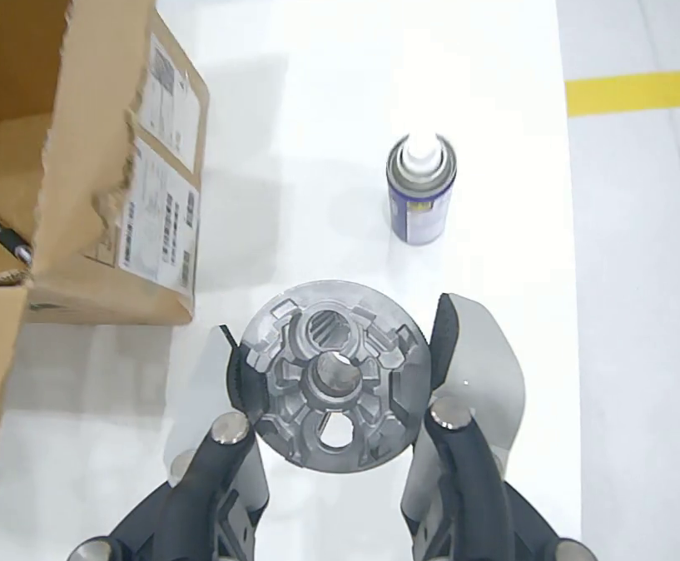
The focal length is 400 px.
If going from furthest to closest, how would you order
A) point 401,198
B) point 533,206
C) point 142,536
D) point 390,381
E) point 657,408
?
point 657,408 → point 533,206 → point 401,198 → point 390,381 → point 142,536

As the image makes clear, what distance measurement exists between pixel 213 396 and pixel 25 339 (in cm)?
40.1

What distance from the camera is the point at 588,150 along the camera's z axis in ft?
3.11

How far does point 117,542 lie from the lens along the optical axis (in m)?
0.07

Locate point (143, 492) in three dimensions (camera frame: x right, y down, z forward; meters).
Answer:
(-0.171, 0.184, 0.336)

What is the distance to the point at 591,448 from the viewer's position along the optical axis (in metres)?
0.80

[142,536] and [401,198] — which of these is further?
[401,198]

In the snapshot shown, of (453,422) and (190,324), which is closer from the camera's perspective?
(453,422)

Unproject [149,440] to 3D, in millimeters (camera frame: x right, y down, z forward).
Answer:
(-168, 142, 345)

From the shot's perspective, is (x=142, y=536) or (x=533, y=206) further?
(x=533, y=206)

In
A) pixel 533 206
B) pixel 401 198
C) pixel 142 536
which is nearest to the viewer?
pixel 142 536

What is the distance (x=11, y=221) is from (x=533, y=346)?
0.51m

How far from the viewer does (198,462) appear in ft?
0.27

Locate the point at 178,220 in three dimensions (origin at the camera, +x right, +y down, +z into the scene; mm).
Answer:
(-140, -48, 348)

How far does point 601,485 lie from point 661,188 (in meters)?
0.68

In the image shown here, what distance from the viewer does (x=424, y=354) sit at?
0.391ft

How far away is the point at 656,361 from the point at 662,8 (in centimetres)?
92.6

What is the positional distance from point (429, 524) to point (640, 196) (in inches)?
42.69

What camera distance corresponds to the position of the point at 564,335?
0.31 metres

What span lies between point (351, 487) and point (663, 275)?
905 mm

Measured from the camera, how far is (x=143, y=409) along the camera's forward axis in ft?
1.16

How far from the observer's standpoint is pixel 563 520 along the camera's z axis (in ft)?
0.94

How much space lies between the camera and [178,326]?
0.36 metres
